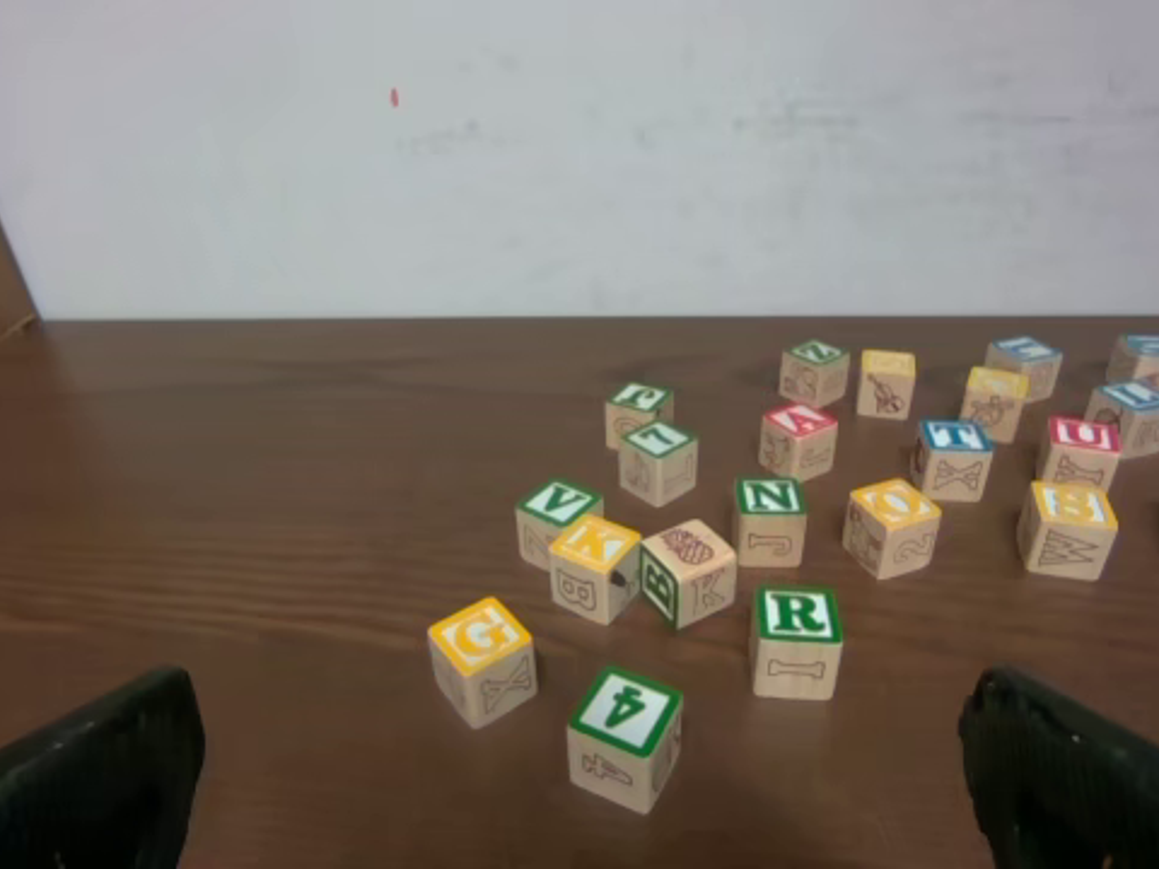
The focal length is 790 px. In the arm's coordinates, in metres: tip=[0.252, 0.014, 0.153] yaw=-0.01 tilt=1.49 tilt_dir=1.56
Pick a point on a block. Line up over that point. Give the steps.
Block: at (624, 727)
Where the gripper would land: below the image
Error right in the image: about 0.013 m
Error up in the image: about 0.107 m
Image right, in the arm's axes = (cos(yaw), sin(yaw)) = (cos(-0.01), sin(-0.01)) = (1.000, -0.010)
Image up, in the arm's axes = (-sin(yaw), cos(yaw)) = (0.010, 1.000)
Move = error right * image right + error up * image up = 0.013 * (1.000, -0.010) + 0.107 * (0.010, 1.000) = (0.014, 0.107) m
Target = tip + move = (0.252, 0.014) + (0.014, 0.107) = (0.266, 0.121) m
Distance to move = sqrt(0.014^2 + 0.107^2) = 0.108 m
Lined up already (within 0.02 m)? 0.108 >= 0.02, so no
